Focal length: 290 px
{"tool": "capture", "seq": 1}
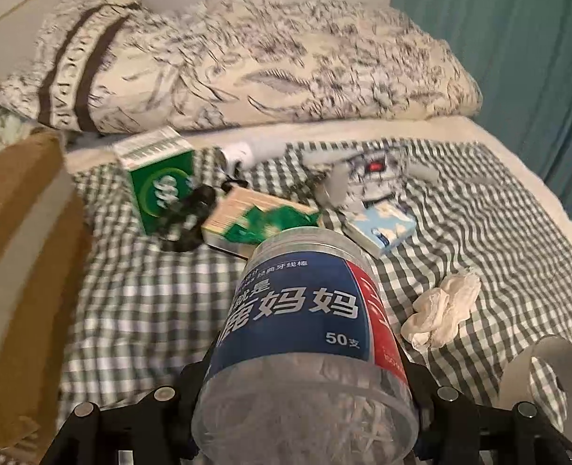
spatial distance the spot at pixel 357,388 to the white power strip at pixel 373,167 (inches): 12.7
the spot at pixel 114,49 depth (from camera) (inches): 14.9
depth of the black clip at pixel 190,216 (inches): 11.6
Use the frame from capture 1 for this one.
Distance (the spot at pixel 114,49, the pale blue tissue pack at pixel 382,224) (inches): 21.1
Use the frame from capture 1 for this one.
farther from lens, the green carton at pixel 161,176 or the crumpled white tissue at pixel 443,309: green carton
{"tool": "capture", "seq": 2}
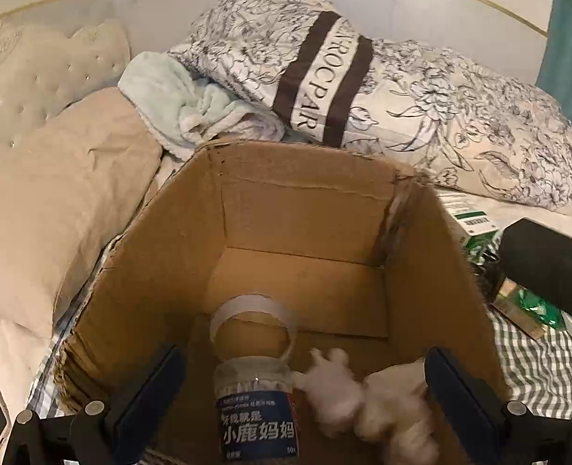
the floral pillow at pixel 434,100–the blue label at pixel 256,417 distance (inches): 22.5
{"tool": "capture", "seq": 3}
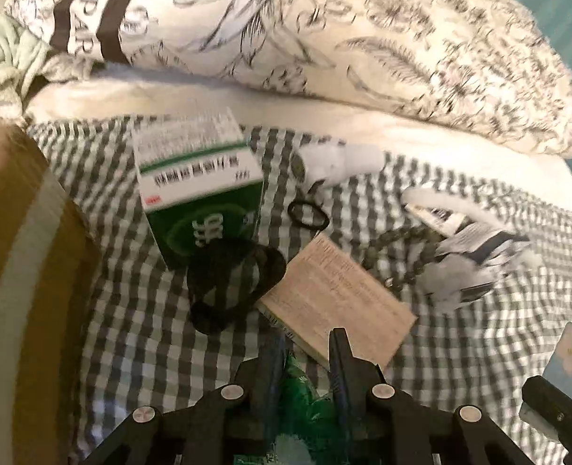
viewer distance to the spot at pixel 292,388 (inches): 3.9
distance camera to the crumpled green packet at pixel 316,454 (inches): 3.1
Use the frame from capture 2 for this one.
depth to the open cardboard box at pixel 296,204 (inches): 12.4
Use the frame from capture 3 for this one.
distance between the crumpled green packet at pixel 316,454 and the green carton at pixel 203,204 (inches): 5.7
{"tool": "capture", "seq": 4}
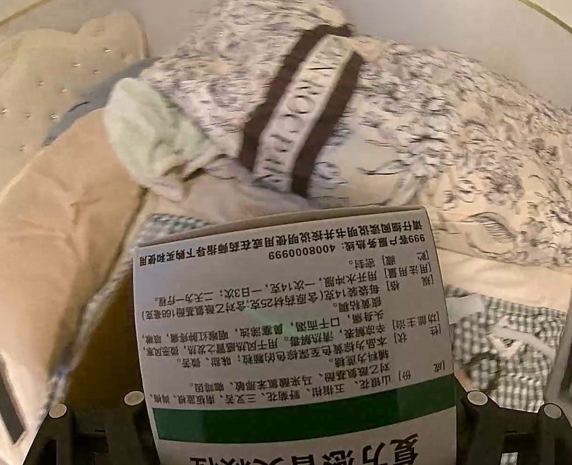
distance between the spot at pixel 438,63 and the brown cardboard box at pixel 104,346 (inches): 31.1
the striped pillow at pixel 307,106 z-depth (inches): 16.3
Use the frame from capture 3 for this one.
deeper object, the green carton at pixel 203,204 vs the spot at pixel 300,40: spot at pixel 300,40
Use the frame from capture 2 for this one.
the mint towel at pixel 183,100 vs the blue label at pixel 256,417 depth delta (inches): 13.9
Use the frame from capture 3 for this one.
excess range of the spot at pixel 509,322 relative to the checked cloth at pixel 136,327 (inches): 1.5
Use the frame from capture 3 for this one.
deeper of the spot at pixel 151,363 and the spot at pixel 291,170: spot at pixel 291,170
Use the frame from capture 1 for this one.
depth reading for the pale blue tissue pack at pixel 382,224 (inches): 12.0
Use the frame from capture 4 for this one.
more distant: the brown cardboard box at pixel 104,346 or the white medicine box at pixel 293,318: brown cardboard box
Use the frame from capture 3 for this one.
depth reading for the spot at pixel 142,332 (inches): 7.7
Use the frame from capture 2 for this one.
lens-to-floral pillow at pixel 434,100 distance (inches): 18.3
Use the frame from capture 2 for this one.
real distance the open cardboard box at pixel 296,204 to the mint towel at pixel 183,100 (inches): 15.0
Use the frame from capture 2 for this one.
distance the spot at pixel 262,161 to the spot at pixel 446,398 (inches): 10.2
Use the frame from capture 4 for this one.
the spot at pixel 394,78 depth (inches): 18.7
